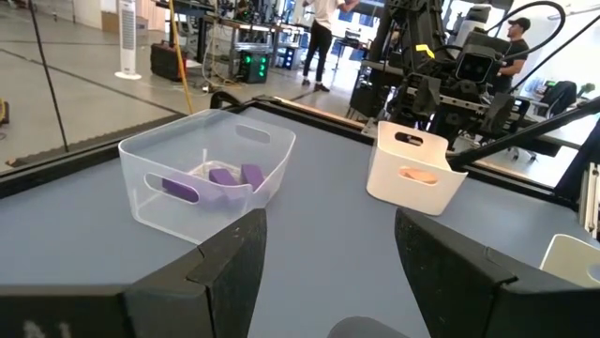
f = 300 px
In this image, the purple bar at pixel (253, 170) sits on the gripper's left.
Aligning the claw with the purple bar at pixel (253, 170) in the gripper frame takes 83mm to the left and 95mm down.
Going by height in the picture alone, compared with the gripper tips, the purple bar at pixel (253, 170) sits higher.
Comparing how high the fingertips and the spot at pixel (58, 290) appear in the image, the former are higher.
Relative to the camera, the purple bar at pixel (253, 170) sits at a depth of 448mm.
